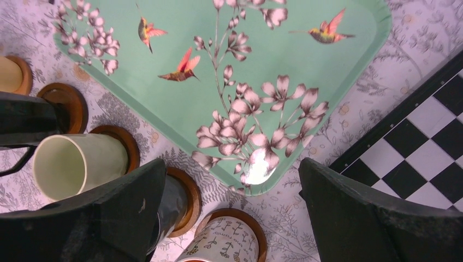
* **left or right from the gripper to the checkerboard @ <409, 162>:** right
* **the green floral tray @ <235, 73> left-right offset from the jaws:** right by 0.3cm
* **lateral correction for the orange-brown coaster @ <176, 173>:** left
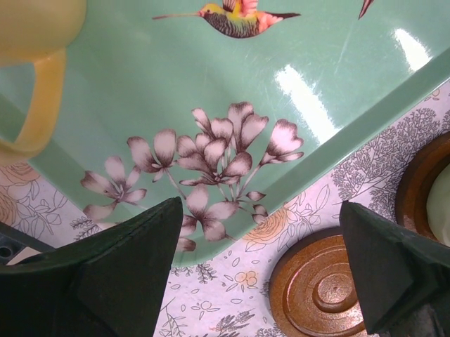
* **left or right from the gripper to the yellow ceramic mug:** left
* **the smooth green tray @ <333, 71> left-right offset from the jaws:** right by 4.6cm
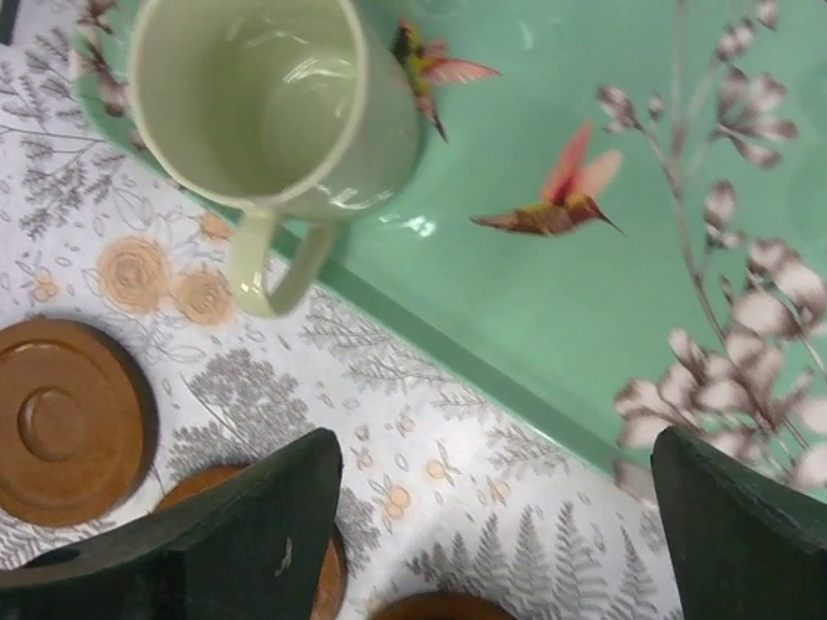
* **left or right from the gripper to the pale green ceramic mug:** left
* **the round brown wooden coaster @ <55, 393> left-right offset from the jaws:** left by 23.2cm
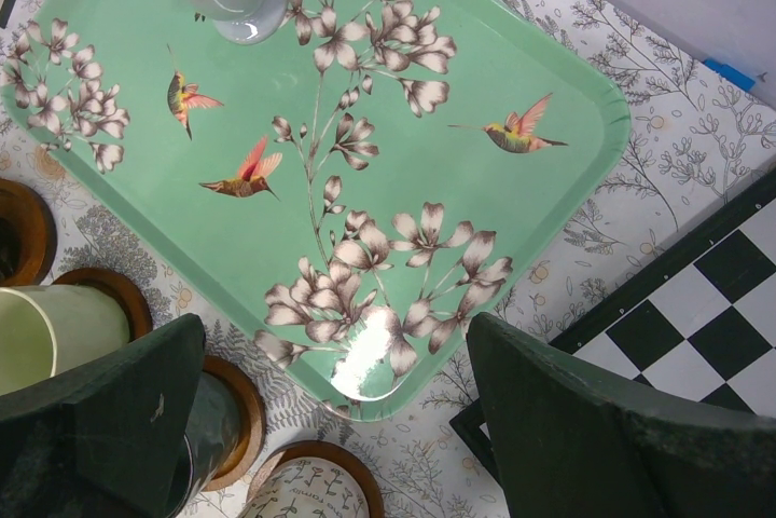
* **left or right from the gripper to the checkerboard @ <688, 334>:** right
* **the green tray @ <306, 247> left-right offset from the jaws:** left by 2.5cm
